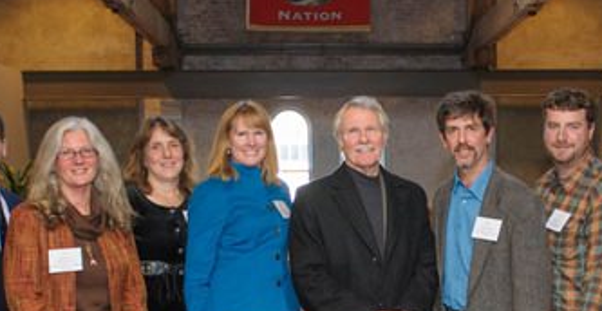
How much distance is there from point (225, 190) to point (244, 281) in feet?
1.06

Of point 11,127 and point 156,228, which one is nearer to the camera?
point 156,228

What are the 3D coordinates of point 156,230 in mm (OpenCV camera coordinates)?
(-550, 285, 3262)

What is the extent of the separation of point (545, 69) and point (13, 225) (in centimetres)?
902

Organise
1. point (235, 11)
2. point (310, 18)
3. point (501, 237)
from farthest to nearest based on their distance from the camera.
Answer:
point (235, 11) > point (310, 18) > point (501, 237)

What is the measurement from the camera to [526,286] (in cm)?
285

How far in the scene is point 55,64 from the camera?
11333 millimetres

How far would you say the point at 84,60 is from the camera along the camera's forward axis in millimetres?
11356

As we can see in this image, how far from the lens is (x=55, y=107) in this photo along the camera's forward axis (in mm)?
10813

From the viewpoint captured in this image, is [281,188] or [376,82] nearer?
[281,188]

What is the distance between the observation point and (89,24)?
37.3ft

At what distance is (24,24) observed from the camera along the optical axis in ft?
37.1

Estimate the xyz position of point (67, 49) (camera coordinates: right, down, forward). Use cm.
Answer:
(-309, -140, 1135)

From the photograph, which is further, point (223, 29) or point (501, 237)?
point (223, 29)

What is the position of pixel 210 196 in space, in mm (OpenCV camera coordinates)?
(-317, 142, 2997)

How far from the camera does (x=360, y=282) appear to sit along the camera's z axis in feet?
9.47

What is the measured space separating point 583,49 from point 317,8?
3973 millimetres

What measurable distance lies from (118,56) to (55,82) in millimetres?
1069

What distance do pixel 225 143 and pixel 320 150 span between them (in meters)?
8.09

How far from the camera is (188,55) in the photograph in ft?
36.7

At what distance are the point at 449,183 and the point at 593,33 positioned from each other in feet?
29.2

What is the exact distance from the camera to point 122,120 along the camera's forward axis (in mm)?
11126

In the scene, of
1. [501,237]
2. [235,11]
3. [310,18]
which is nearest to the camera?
[501,237]
